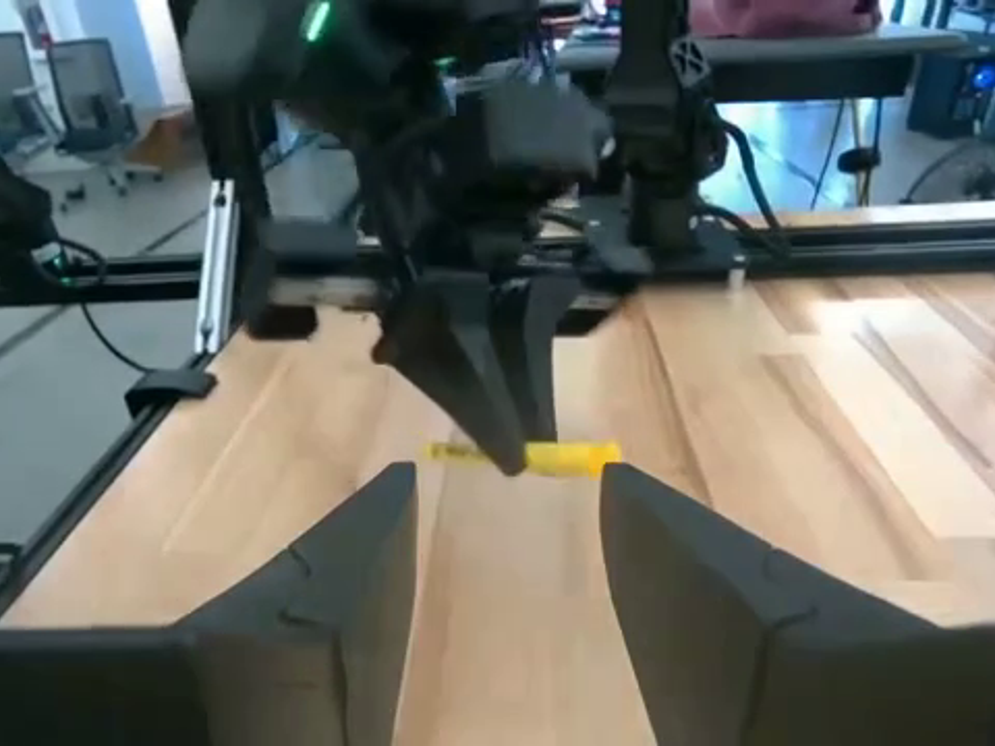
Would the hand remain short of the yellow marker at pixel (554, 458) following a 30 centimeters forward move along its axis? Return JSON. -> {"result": false}
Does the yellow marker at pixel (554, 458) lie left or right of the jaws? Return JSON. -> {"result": "right"}
